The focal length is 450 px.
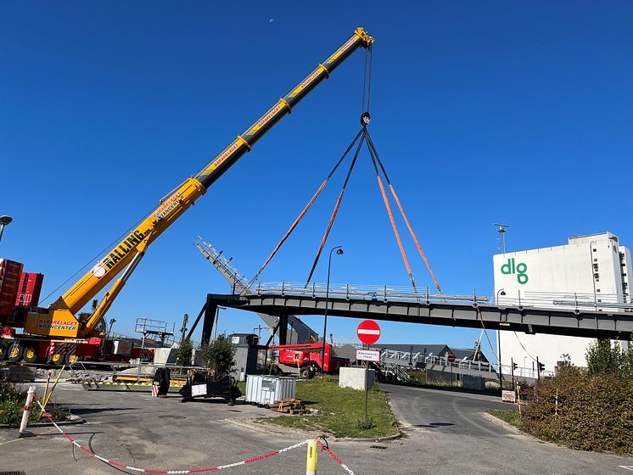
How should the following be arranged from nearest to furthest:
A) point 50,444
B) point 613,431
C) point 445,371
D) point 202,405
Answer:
point 50,444, point 613,431, point 202,405, point 445,371

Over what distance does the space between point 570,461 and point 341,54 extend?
28538mm

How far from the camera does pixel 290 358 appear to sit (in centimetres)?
4097

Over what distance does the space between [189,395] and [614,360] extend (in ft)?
65.0

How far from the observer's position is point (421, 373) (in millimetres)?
53812

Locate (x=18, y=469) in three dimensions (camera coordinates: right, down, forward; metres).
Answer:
(-5.11, 3.98, 7.72)

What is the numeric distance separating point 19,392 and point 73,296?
992cm

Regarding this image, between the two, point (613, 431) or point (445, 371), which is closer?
point (613, 431)

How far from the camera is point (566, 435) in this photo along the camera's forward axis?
1308 centimetres

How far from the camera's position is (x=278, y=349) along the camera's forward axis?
42344 millimetres

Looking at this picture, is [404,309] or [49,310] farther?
[404,309]

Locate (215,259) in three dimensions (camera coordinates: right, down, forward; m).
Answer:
(-11.34, 2.54, 50.81)

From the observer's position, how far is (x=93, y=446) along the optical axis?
9.86 m

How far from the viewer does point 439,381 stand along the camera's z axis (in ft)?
168

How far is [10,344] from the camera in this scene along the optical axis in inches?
961

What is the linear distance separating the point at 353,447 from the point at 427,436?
3.44 meters

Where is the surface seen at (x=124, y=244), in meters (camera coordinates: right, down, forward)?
(-10.01, 0.38, 23.45)

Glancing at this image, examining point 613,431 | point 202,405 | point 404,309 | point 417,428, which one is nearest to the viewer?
point 613,431

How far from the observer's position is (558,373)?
16.3 m

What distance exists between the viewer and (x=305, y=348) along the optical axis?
40812mm

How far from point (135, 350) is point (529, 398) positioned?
98.7 feet

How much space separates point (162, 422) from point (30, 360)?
16311mm

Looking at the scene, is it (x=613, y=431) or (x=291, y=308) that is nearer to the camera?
(x=613, y=431)
